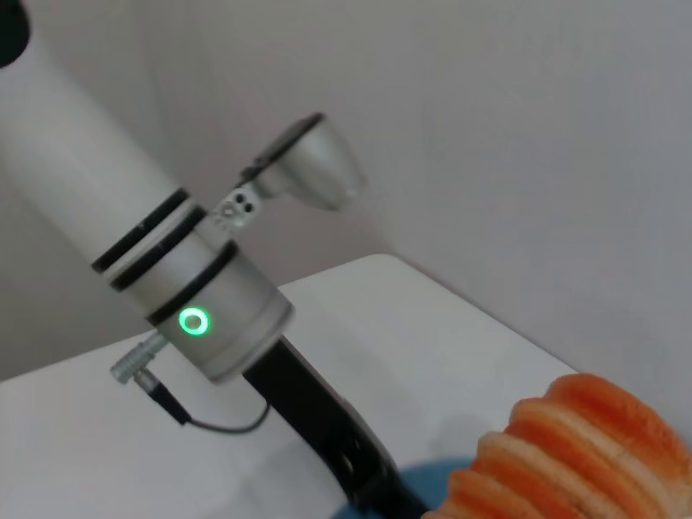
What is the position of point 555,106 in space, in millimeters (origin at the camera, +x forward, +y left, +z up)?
(480, -147, 113)

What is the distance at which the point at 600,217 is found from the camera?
1.562ft

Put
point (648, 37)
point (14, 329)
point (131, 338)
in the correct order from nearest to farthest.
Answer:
point (648, 37), point (131, 338), point (14, 329)

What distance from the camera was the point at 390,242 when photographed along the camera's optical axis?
0.740m

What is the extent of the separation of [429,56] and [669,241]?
10.28 inches

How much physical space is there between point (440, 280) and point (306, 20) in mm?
320

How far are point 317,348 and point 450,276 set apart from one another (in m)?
0.157

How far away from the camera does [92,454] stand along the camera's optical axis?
521 millimetres

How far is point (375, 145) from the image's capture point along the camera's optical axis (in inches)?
27.38

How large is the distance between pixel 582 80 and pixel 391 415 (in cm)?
28.8

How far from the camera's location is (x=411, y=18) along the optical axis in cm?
57.9

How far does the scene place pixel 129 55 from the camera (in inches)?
41.87

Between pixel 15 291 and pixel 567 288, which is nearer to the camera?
pixel 567 288

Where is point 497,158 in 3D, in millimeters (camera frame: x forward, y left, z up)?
(547, -120, 86)

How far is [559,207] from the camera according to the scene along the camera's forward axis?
19.93 inches

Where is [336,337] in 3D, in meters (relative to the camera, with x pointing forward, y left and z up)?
(0.631, 0.016, -0.074)

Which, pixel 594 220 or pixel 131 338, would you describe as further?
pixel 131 338

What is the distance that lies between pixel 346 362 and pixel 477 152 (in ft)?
0.720

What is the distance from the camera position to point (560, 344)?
0.560 meters

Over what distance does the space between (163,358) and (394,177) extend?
0.964 feet

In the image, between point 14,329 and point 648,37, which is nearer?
point 648,37

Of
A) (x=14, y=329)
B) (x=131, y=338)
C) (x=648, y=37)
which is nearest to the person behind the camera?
(x=648, y=37)

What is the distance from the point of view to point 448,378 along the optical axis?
56.0 cm
